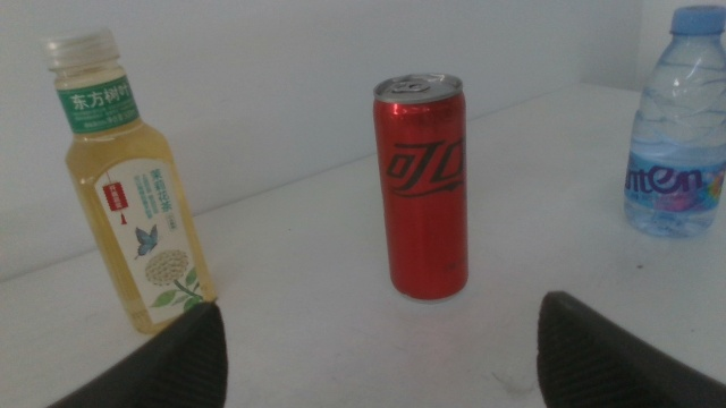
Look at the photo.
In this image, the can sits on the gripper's right.
